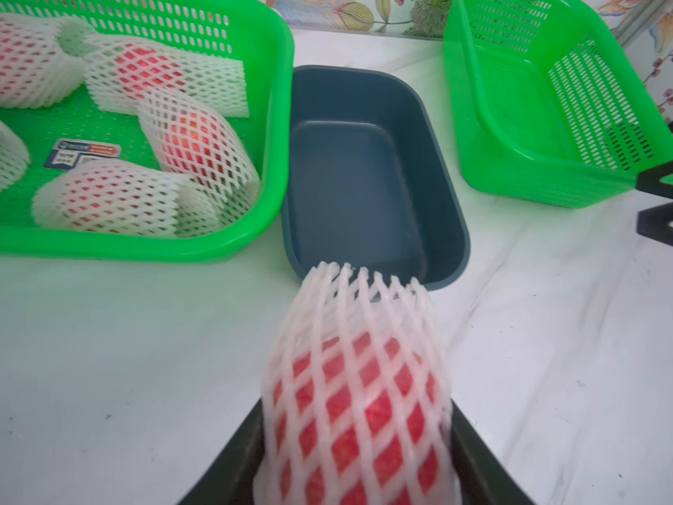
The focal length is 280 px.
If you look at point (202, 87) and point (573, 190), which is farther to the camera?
point (573, 190)

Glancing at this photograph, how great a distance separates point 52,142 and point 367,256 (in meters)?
0.315

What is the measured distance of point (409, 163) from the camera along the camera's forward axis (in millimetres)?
327

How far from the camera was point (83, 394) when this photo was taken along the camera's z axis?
8.58 inches

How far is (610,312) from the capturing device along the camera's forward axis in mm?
314

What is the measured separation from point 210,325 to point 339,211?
0.517ft

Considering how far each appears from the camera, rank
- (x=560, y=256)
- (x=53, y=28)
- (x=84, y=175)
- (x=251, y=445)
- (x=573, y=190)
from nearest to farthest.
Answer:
(x=251, y=445) → (x=84, y=175) → (x=53, y=28) → (x=573, y=190) → (x=560, y=256)

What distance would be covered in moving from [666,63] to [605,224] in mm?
455

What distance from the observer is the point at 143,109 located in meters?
0.259

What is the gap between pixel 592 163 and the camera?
369 millimetres

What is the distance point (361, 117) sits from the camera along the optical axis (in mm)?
350

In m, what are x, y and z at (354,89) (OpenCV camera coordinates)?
(0.022, -0.176, 0.320)

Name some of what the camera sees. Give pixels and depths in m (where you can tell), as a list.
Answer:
- white foam mesh net [356,306]
- small red apple [345,403]: 0.065 m

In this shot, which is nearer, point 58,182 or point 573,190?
point 58,182

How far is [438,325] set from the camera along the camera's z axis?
0.277 m

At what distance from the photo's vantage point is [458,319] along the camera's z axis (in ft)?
0.925

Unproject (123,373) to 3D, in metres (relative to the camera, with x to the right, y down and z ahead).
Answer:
(-0.158, 0.085, 0.226)

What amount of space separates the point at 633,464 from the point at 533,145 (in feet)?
1.208
